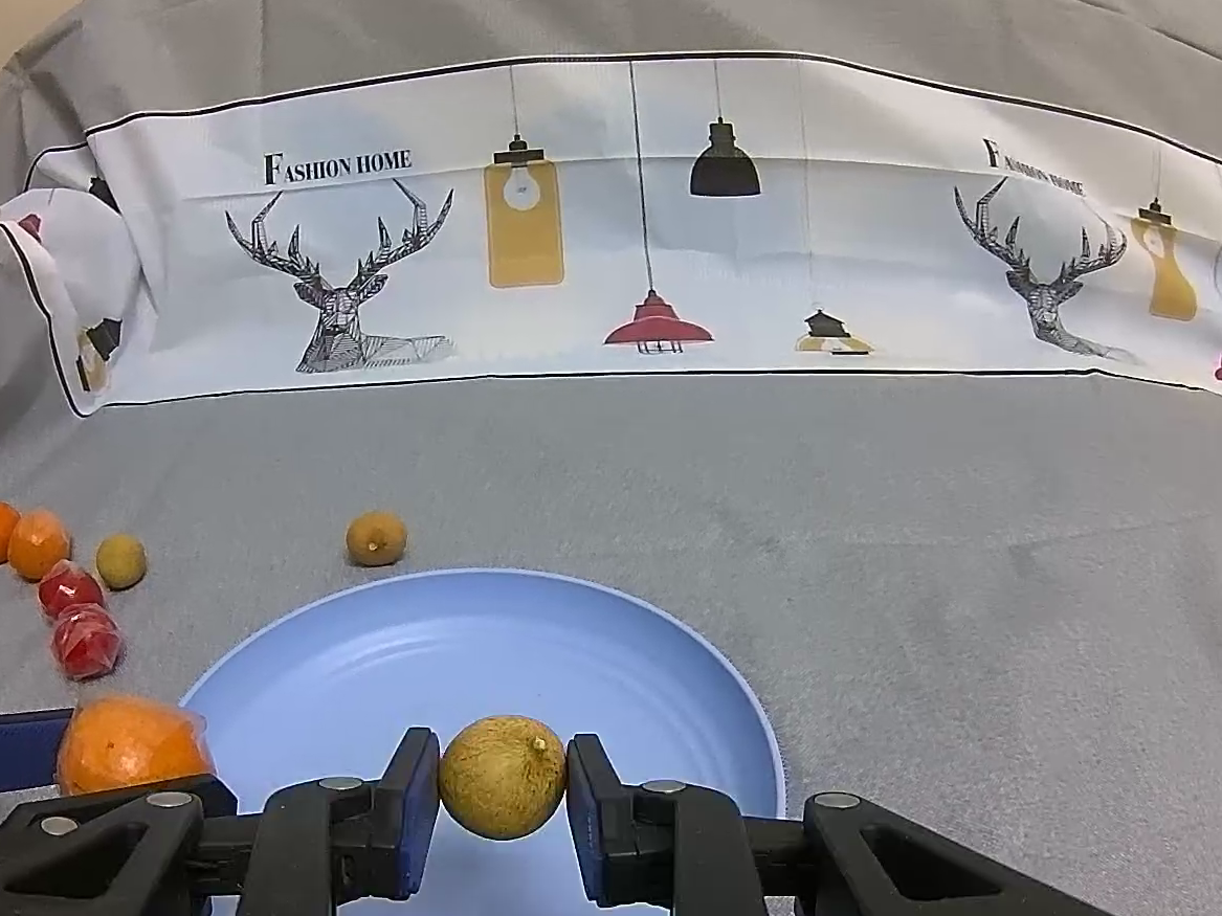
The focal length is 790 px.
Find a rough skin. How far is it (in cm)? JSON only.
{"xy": [503, 777], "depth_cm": 12.9}
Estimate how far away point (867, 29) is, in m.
0.490
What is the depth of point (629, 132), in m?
0.562
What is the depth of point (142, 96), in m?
0.561
